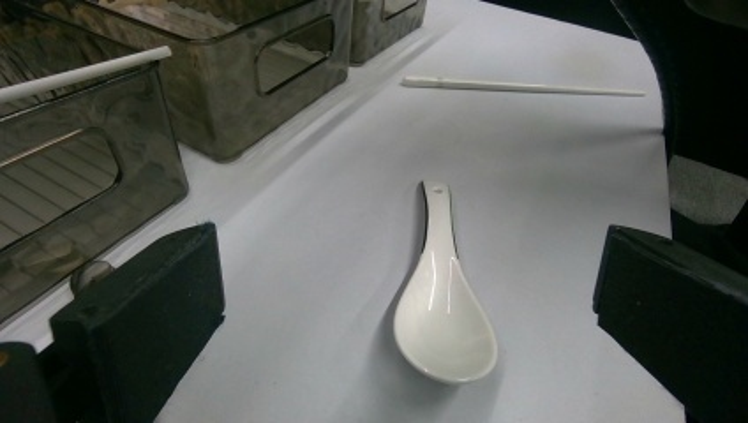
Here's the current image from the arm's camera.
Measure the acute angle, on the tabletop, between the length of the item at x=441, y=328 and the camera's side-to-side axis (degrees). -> Approximately 83 deg
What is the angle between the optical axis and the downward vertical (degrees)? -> Approximately 44 deg
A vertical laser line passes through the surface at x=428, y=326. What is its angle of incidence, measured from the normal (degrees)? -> Approximately 15 deg
